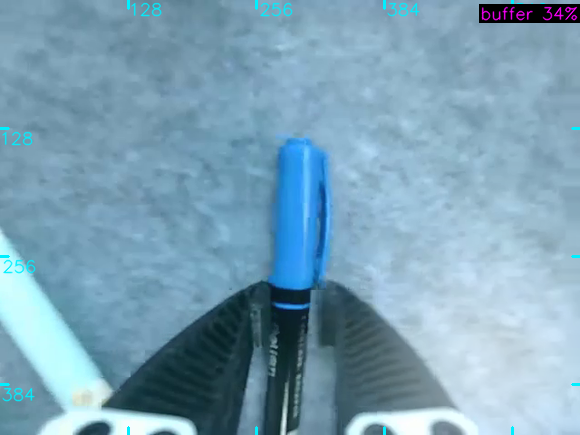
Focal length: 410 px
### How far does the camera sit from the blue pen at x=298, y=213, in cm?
The distance between the camera and the blue pen at x=298, y=213 comes out to 11.4 centimetres.

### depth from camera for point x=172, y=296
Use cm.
The picture puts point x=172, y=296 at a depth of 12.4 centimetres.

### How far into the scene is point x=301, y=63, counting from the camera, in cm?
The estimated depth of point x=301, y=63 from the camera is 11.9 centimetres.

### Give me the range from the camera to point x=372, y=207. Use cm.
The picture puts point x=372, y=207 at a depth of 12.2 centimetres.

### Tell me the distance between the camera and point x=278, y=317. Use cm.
Point x=278, y=317 has a depth from the camera of 11.4 centimetres.

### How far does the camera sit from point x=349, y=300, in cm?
The camera sees point x=349, y=300 at a depth of 11.2 centimetres.

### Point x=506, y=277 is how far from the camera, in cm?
In this image, the depth of point x=506, y=277 is roughly 12.3 centimetres.

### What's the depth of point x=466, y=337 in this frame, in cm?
Point x=466, y=337 is at a depth of 12.4 centimetres.

